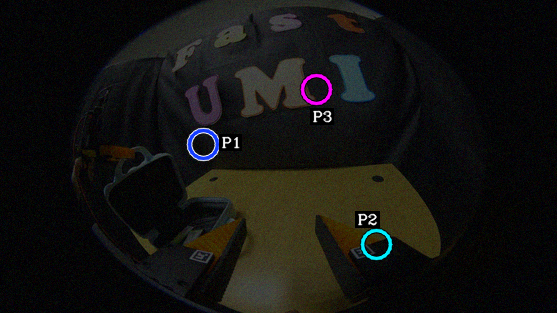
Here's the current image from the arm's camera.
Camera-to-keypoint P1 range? 0.754 m from the camera.
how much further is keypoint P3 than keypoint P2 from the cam Approximately 0.479 m.
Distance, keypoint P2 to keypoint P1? roughly 0.887 m
